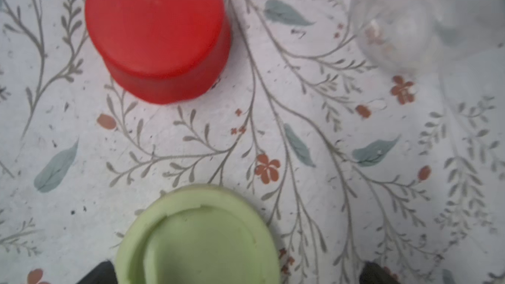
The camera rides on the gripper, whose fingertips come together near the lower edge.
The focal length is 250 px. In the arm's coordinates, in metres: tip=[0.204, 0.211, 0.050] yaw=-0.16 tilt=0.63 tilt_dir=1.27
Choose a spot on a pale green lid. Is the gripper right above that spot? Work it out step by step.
Pale green lid: pixel (200, 272)
Spot straight below the gripper: (233, 250)
Gap right in the picture ≈ -0.017 m
Gap up in the picture ≈ -0.010 m
Picture right, in the arm's axes = (cos(yaw), sin(yaw)) = (cos(-0.16), sin(-0.16)) = (0.987, -0.159)
Picture up, in the arm's axes = (-sin(yaw), cos(yaw)) = (0.159, 0.987)
Move = gap right * picture right + gap up * picture up = -0.017 * (0.987, -0.159) + (-0.010) * (0.159, 0.987) = (-0.018, -0.007) m
New position = tip + move = (0.204, 0.211) + (-0.018, -0.007) = (0.186, 0.204) m
Distance to move = sqrt((-0.018)^2 + (-0.007)^2) = 0.019 m
Lined up (within 0.02 m)? 0.019 < 0.02, so yes
